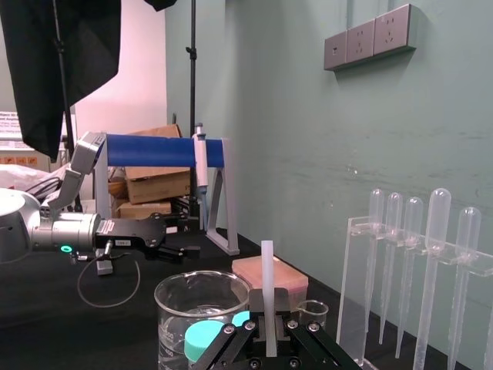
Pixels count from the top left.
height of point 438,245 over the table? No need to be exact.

19 cm

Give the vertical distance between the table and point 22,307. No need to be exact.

0 cm

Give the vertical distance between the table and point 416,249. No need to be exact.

18 cm

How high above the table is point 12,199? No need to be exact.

18 cm

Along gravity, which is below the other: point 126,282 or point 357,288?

point 126,282

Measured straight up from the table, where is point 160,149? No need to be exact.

24 cm

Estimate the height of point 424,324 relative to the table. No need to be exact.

11 cm

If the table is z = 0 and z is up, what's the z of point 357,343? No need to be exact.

4 cm

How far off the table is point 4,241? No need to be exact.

13 cm

